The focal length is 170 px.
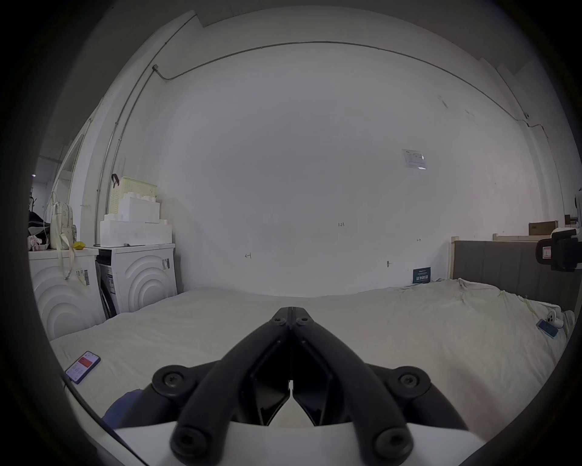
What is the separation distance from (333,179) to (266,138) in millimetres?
602

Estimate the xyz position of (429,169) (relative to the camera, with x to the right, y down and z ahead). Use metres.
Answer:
(1.139, -0.528, 1.050)

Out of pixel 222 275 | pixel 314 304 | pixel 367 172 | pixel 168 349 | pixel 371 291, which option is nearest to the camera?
pixel 168 349

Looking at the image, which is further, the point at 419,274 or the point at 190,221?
the point at 190,221

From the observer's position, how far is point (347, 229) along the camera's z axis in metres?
1.118

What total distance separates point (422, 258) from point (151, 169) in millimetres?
2615

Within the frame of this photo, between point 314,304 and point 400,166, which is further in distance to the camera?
point 400,166

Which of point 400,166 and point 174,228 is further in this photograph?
point 174,228

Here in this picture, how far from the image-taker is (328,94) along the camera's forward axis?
3.745 feet

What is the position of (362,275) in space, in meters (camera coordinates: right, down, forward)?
(0.489, 0.289, 1.097)

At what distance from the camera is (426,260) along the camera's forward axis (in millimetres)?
1046

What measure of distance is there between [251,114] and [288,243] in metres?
1.126

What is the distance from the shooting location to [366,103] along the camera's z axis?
110.8 cm

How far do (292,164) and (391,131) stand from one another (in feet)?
2.886

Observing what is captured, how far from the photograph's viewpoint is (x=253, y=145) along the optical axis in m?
1.198

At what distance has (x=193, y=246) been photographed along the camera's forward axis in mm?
1236

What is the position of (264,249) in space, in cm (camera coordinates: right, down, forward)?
(-18.5, 10.8, 117.1)

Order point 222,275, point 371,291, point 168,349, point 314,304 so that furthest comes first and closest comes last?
point 222,275 → point 371,291 → point 314,304 → point 168,349

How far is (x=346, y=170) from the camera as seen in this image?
112.5cm

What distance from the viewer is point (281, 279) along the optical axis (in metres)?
1.150

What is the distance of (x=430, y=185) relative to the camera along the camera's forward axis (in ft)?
3.444

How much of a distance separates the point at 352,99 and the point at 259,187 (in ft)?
3.656

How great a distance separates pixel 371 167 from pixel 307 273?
34.80 inches
